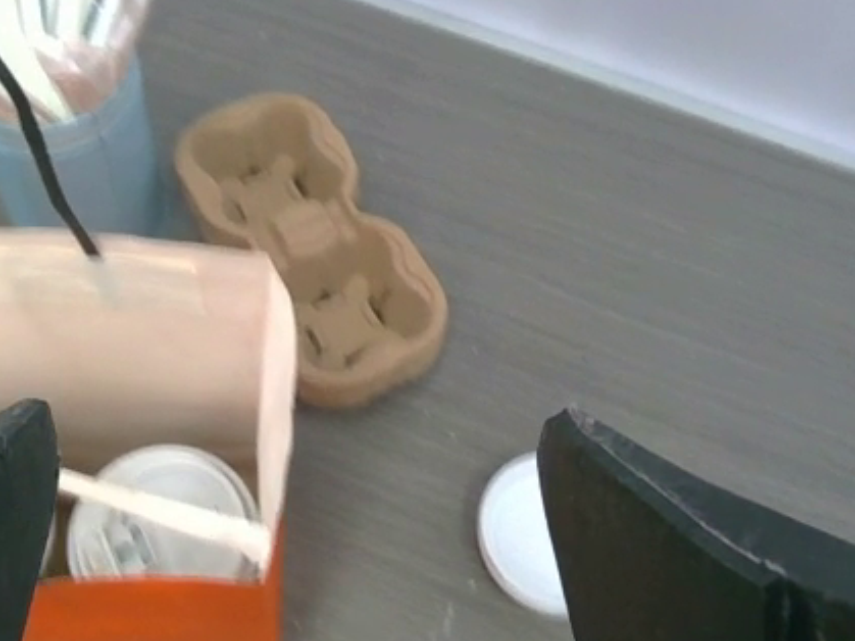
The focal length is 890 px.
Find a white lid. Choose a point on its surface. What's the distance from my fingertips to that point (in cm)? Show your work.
Where the fingertips would meet: pixel (295, 427), depth ≈ 14.9 cm
White lid: pixel (513, 517), depth ≈ 50.9 cm
Forward = object depth − fingertip depth = 50.9 − 14.9 = 36.0 cm
Right of the fingertips ≈ 11.8 cm
Down from the fingertips ≈ 9.6 cm
Total distance = √(forward² + right² + down²) = √(36.0² + 11.8² + 9.6²) = 39.1 cm
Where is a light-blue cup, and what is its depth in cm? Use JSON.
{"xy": [111, 166], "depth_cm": 51.6}
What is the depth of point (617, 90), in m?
0.701
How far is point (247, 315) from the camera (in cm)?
33.6
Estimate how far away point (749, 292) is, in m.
0.614
